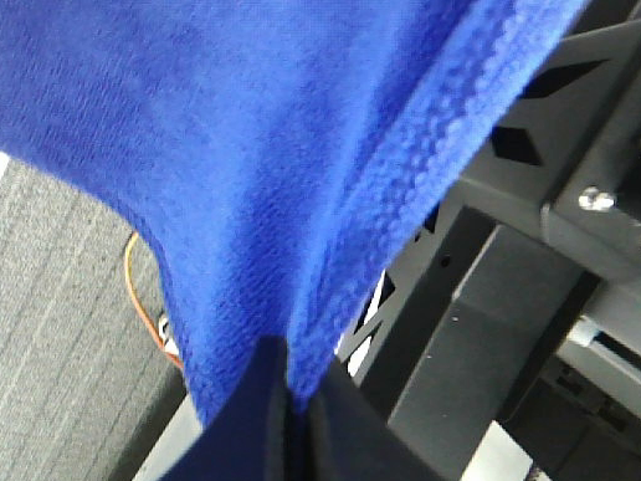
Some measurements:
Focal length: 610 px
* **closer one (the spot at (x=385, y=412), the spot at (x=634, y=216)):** spot at (x=634, y=216)
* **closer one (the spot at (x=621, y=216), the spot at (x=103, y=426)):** spot at (x=621, y=216)
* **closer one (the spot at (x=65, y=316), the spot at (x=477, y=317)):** spot at (x=477, y=317)
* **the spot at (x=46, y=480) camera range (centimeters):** 110
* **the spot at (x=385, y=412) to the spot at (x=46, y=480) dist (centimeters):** 101
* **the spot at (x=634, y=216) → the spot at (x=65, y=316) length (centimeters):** 94
